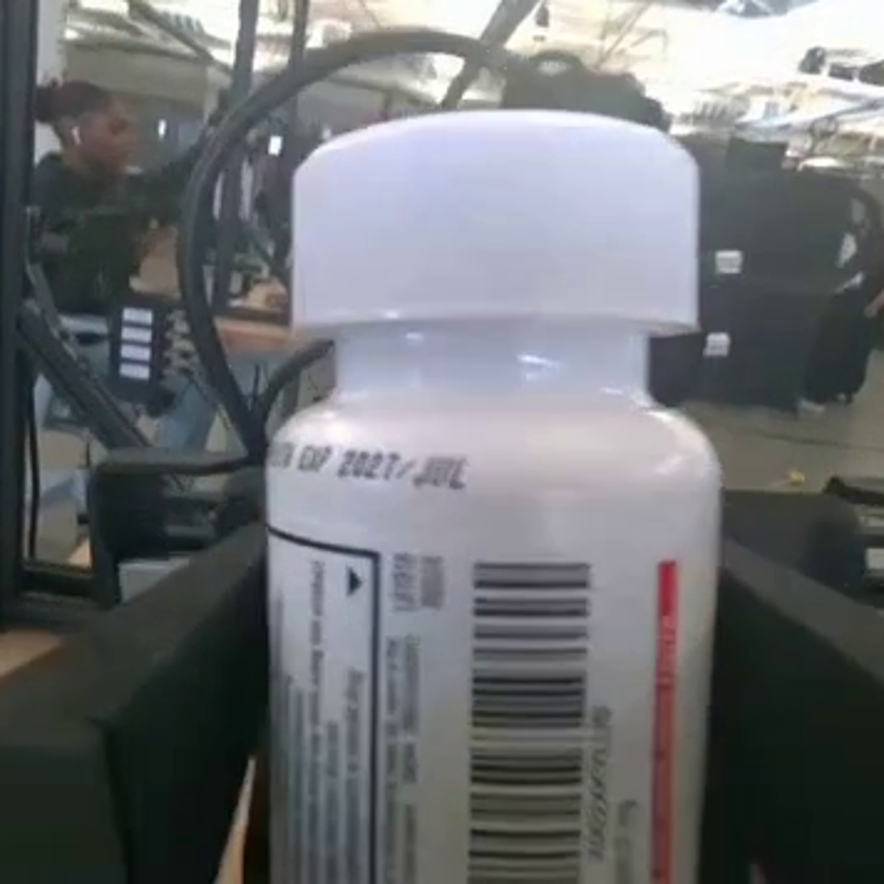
How much does the white cap measure along its longest side? Roughly is fine. about 4 cm
How wide does the hand have to open to take the white cap? Roughly is fine. about 2 cm
